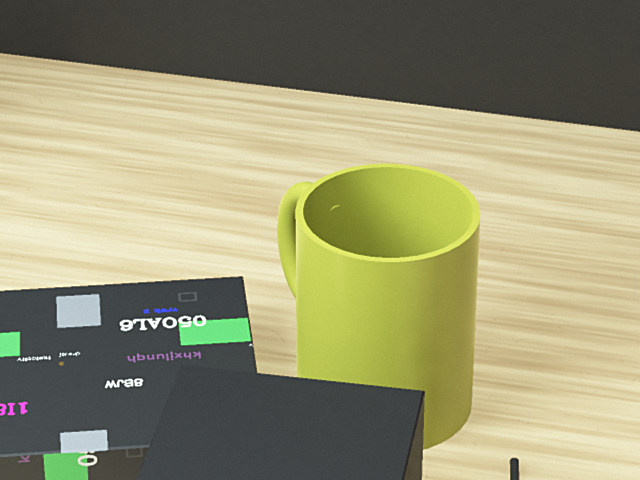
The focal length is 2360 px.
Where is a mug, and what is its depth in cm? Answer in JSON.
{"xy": [386, 298], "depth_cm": 98.3}
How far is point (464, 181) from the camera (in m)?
1.22
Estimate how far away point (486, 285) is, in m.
1.14
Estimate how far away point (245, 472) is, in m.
0.90
